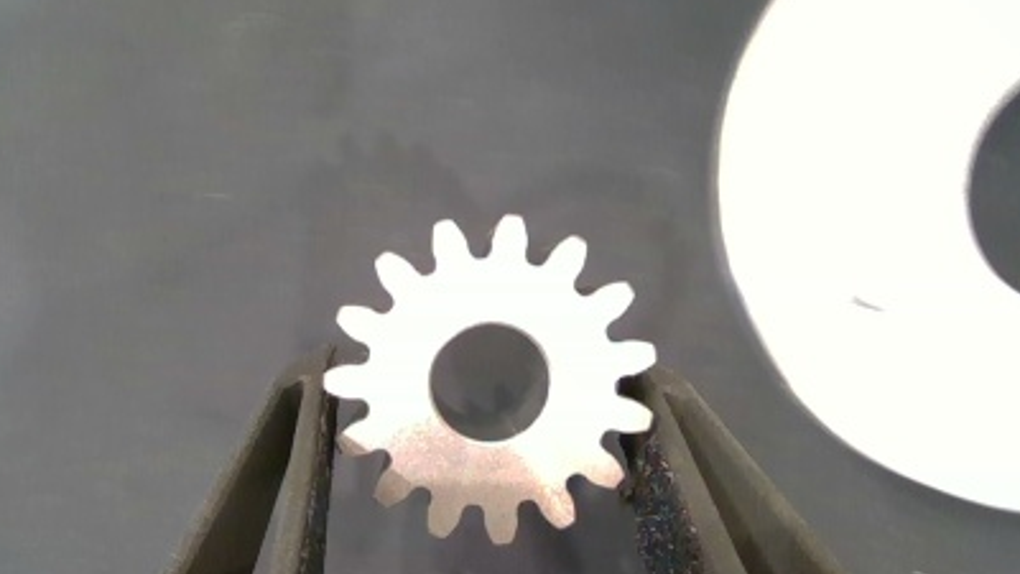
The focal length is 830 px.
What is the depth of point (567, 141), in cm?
17.5
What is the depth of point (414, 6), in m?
0.17
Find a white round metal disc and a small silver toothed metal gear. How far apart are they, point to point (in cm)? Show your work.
White round metal disc: pixel (1016, 396), depth ≈ 17.3 cm
Small silver toothed metal gear: pixel (495, 289), depth ≈ 10.4 cm
Offset in the image plane ≈ 11.8 cm
Depth offset = 17.3 − 10.4 = 6.9 cm
Straight-line distance = √(offset in the image plane² + depth offset²) = √(11.8² + 6.9²) = 13.7 cm
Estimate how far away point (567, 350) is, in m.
0.10
